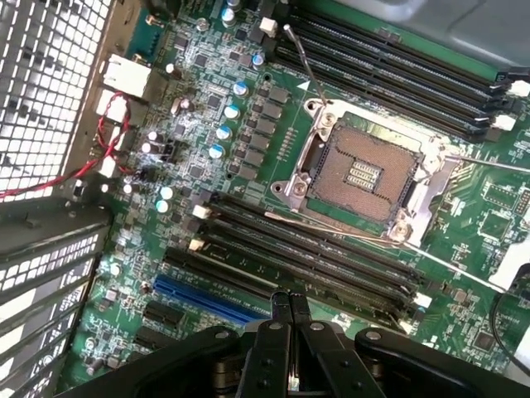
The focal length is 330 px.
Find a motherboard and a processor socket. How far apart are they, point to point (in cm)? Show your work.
Motherboard: at (370, 202), depth ≈ 20.7 cm
Processor socket: at (365, 173), depth ≈ 20.7 cm
Difference across the image ≈ 1.9 cm
Depth difference = 20.7 - 20.7 = 0.0 cm
Straight-line distance = √(difference across the image² + depth difference²) = √(1.9² + 0.0²) = 1.9 cm
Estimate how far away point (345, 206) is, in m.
0.21
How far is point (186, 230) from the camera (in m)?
0.22
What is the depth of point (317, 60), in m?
0.20
